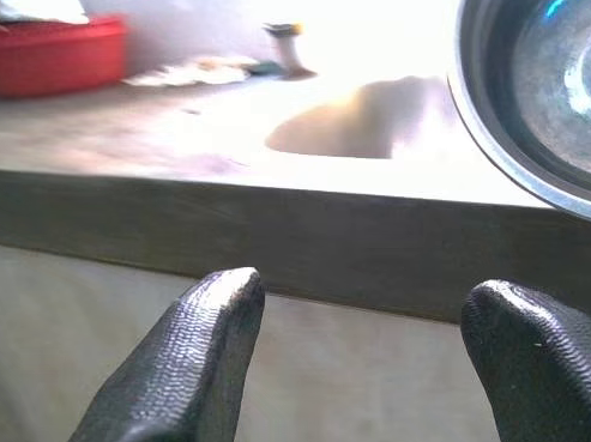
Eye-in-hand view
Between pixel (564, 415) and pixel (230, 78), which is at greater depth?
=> pixel (230, 78)
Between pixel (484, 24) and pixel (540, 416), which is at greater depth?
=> pixel (484, 24)
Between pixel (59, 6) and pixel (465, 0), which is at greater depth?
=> pixel (59, 6)
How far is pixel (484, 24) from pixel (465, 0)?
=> 13 millimeters
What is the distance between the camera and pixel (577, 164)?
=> 172 millimeters
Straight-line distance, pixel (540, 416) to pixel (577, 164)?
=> 134 millimeters
